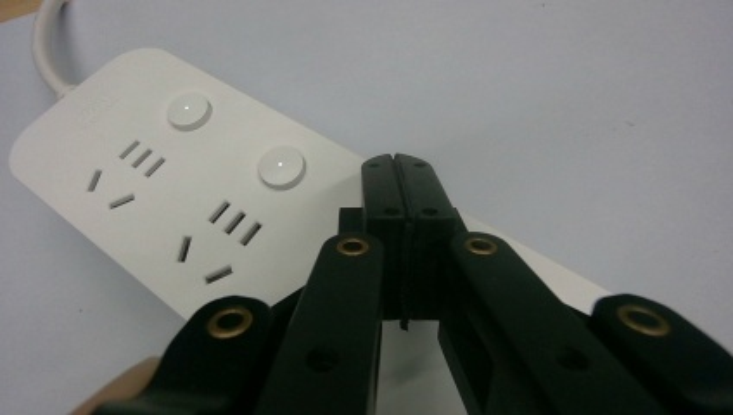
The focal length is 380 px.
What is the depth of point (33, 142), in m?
0.127
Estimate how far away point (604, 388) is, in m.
0.047
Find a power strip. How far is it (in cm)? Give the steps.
Position in the image: (197, 184)
Opposite edges: (122, 265), (245, 95)
Apparent span = √((245 - 122)² + (265 - 95)²) = 210 px
Physical span ≈ 6.6 cm
Distance = focal length × physical span / apparent span = 380 × 6.6 / 210 = 11.9 cm
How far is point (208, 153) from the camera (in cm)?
12.1
